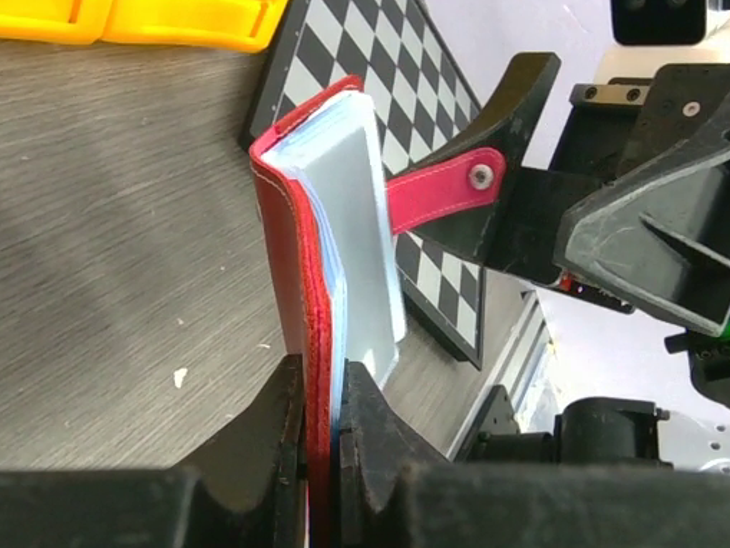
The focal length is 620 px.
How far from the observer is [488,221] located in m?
0.278

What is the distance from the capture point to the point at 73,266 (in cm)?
25.9

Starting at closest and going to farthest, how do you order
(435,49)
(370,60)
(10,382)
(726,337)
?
(10,382) < (726,337) < (370,60) < (435,49)

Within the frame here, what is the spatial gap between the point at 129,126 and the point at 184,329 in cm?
10.4

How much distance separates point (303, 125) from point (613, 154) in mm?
159

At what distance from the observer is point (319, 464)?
3.87 inches

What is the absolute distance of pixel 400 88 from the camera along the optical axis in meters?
0.529

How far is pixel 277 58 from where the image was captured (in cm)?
38.5

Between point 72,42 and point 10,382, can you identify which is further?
point 72,42

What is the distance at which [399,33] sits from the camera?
0.549 m

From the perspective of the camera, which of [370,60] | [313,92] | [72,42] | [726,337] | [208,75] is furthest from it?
[370,60]

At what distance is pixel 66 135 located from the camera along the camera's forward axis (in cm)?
27.0

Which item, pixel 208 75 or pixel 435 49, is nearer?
pixel 208 75

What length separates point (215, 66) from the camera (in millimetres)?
365

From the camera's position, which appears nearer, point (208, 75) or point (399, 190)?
point (399, 190)

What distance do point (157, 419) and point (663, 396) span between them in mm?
686

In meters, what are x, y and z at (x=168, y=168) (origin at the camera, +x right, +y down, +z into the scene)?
(-0.102, -0.055, 0.318)

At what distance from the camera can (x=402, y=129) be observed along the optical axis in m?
0.516

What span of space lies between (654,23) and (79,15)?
242mm

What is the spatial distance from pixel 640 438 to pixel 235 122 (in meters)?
0.368

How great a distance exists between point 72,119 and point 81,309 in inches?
3.42

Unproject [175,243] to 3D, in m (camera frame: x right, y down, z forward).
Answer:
(-0.097, -0.016, 0.311)

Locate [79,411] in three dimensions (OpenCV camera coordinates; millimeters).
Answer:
(-118, 57, 247)
